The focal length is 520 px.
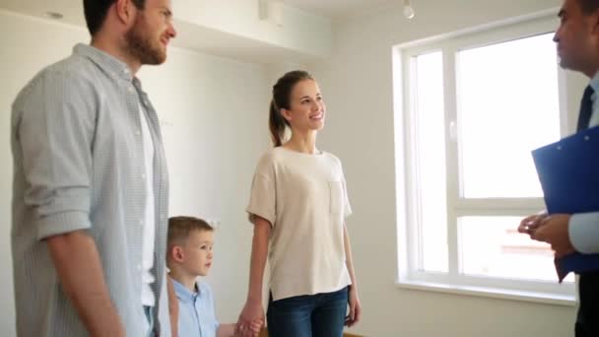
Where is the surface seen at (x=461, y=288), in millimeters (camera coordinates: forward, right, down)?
(3082, 961, 709)

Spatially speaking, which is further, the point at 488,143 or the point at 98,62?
the point at 488,143

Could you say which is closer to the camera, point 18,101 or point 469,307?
point 18,101

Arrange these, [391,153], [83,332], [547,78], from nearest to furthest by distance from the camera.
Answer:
[83,332] < [547,78] < [391,153]

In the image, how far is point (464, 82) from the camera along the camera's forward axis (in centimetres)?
328

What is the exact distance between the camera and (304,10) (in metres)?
3.58

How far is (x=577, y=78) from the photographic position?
2.66 m

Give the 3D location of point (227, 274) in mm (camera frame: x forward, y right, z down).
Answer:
(3719, -518, 757)

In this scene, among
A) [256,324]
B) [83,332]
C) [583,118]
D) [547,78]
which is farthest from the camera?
[547,78]

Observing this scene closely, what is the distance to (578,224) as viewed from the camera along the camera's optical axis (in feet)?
3.44

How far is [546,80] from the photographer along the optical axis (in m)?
2.90

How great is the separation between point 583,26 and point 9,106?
2645 millimetres

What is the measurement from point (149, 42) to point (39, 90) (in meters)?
0.26

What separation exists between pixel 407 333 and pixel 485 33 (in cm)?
192

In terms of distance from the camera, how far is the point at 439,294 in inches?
125

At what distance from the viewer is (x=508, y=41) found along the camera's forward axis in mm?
3078

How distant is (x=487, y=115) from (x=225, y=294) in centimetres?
213

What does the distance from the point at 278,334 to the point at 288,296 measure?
0.42 ft

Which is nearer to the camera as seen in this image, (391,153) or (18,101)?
(18,101)

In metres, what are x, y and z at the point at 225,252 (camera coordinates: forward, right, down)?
(3.71, -0.53, 0.60)

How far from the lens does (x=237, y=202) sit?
384cm

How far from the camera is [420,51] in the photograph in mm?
3451

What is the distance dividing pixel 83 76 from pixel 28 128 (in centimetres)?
13
